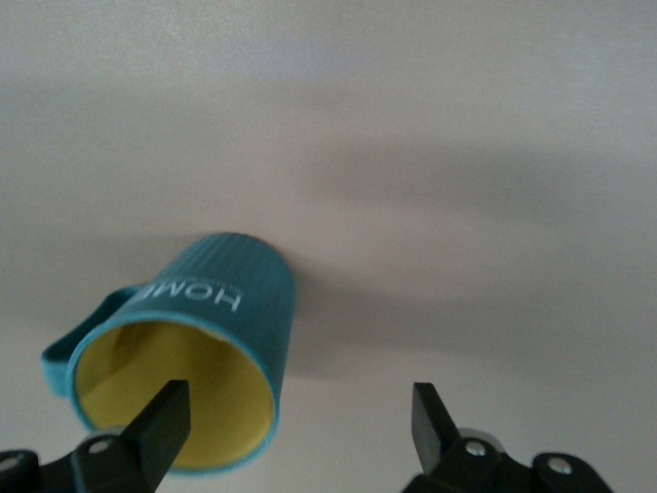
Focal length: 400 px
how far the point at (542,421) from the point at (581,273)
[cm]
11.4 cm

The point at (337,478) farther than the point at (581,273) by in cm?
6.8 cm

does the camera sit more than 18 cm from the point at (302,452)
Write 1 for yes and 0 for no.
1

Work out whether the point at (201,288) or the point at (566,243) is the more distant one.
The point at (566,243)

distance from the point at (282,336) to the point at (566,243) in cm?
16.7 cm

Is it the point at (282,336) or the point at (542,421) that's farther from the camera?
The point at (542,421)

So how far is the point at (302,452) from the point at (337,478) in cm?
3.7 cm

